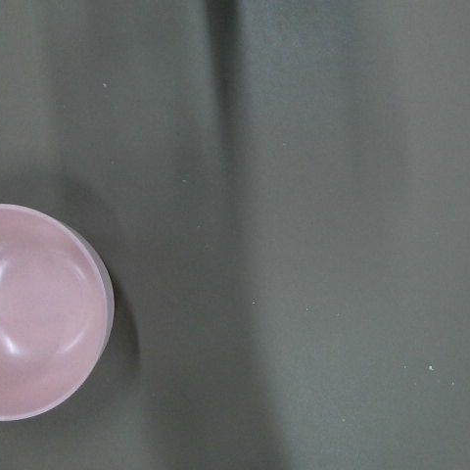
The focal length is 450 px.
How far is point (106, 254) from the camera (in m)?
0.337
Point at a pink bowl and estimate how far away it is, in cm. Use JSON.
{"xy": [40, 284], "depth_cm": 33.4}
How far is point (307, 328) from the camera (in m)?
0.332
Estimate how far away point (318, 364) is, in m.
0.332
